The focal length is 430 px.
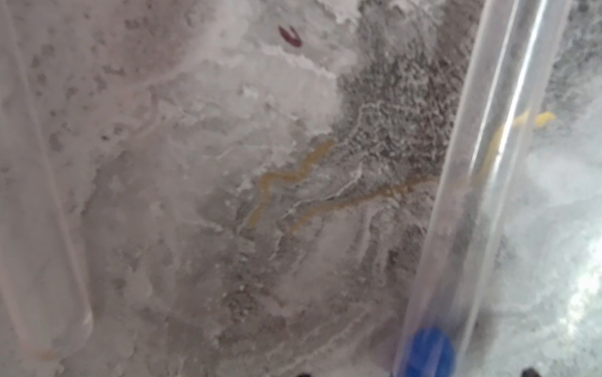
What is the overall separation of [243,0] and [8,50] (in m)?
0.052

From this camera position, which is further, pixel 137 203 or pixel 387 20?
pixel 137 203

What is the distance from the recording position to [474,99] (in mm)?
82

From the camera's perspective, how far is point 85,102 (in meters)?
0.108

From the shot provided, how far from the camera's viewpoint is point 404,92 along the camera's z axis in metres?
0.086

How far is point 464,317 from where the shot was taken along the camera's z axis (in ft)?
0.334

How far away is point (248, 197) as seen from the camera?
4.16 inches

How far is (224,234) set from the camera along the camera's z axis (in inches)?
4.38

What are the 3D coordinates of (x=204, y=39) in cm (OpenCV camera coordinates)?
(-1.8, -2.9, 9.5)

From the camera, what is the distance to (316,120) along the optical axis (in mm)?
94

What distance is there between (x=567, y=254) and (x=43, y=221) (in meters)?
0.122

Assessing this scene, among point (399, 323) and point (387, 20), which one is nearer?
point (387, 20)

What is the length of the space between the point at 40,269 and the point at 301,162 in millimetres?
72

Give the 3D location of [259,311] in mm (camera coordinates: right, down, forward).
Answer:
(-9, 28, 117)

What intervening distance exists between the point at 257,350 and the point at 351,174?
0.053 m

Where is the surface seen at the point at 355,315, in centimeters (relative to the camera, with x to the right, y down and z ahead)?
(1.4, 2.9, 11.0)

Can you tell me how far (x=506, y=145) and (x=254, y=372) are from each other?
8.5 centimetres

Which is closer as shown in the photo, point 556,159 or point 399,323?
point 556,159

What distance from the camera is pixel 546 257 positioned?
9.0cm

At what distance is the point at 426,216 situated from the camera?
9.5 centimetres
